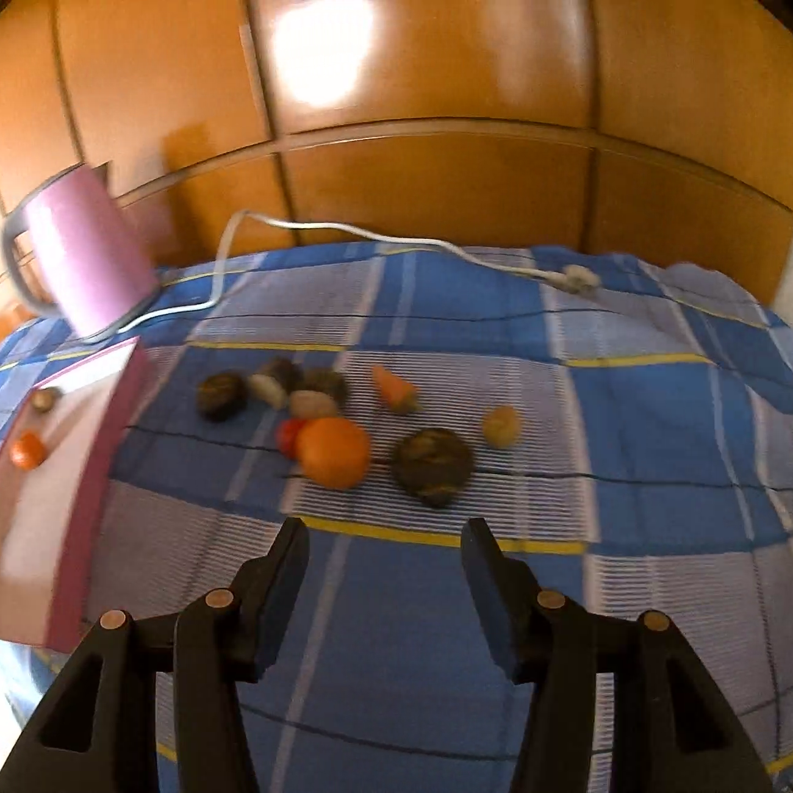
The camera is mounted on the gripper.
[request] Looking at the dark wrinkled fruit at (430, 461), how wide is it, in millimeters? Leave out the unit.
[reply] 41
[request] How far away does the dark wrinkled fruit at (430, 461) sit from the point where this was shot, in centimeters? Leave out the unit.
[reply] 19.2
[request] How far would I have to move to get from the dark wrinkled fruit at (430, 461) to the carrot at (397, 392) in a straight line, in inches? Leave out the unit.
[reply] 2.6
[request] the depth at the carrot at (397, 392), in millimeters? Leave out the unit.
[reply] 242
